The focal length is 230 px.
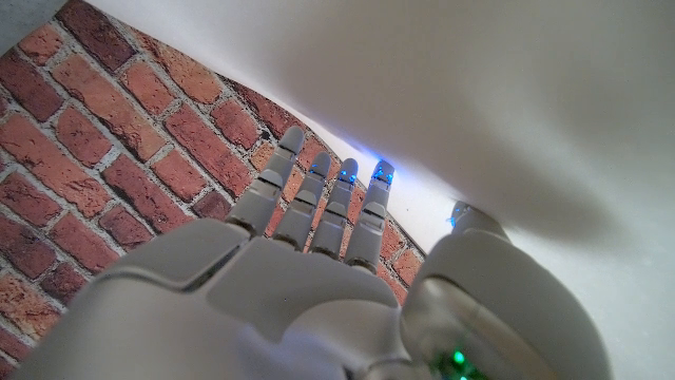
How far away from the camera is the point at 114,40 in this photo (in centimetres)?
40.4

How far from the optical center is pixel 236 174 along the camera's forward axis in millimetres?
449

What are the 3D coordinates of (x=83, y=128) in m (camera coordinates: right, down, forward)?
(-0.445, -0.113, 0.404)

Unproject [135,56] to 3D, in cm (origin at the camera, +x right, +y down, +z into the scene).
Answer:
(-36.1, -23.0, 40.9)

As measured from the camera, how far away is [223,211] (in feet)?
1.467

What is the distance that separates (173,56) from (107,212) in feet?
0.937

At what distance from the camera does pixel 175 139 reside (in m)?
0.429

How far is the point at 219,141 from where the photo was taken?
44.0 cm

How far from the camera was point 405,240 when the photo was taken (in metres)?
0.490

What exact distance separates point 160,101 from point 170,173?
119 millimetres

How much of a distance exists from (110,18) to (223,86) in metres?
0.202

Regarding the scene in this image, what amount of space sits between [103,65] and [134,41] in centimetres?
6.4

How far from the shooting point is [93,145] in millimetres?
407

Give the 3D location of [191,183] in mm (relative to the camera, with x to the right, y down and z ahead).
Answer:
(-281, -27, 438)

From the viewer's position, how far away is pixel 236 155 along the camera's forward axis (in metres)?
0.449

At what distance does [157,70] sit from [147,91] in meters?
0.039

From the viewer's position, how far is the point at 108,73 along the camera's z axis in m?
0.405

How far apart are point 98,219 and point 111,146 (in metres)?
0.124
